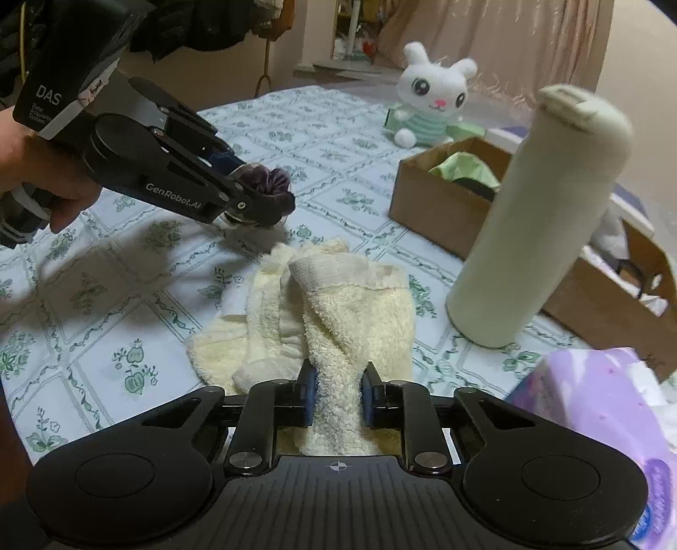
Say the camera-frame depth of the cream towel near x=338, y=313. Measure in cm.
around 14.1 cm

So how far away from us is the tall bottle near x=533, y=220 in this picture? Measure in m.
around 0.147 m

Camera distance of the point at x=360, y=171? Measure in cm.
around 38.1 cm

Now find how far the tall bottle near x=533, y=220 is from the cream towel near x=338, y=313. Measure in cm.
around 11.8 cm

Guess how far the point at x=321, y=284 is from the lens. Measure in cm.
around 14.6 cm

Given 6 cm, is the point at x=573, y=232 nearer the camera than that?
no

